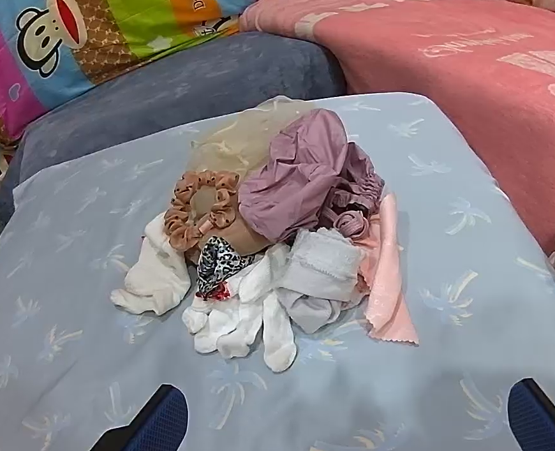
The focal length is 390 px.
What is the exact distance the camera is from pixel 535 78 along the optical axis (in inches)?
16.75

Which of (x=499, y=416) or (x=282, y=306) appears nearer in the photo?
(x=499, y=416)

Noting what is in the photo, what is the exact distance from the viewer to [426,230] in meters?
0.32

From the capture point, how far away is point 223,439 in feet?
0.72

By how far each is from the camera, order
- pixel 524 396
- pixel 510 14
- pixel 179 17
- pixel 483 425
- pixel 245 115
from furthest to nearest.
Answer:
pixel 179 17, pixel 510 14, pixel 245 115, pixel 483 425, pixel 524 396

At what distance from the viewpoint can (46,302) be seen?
1.169ft

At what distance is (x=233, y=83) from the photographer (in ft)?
2.52

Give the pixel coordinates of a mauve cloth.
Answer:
[304, 183]

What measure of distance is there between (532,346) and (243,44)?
3.083 ft

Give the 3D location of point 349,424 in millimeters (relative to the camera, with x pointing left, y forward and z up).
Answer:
(-41, 211, -119)

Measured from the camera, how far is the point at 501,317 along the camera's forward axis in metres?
0.24

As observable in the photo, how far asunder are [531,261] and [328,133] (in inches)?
7.67

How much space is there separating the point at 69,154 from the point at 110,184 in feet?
0.78

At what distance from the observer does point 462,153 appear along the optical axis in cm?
39.6

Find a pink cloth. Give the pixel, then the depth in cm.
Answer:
[387, 289], 25.0 cm

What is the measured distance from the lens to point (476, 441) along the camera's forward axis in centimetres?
18.1

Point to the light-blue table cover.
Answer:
(83, 353)

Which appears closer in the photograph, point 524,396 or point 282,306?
point 524,396

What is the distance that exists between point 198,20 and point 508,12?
81.4 centimetres

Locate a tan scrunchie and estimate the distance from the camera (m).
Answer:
(201, 206), 0.322 m

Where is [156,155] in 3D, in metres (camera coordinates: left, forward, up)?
(0.171, 0.527, 0.099)
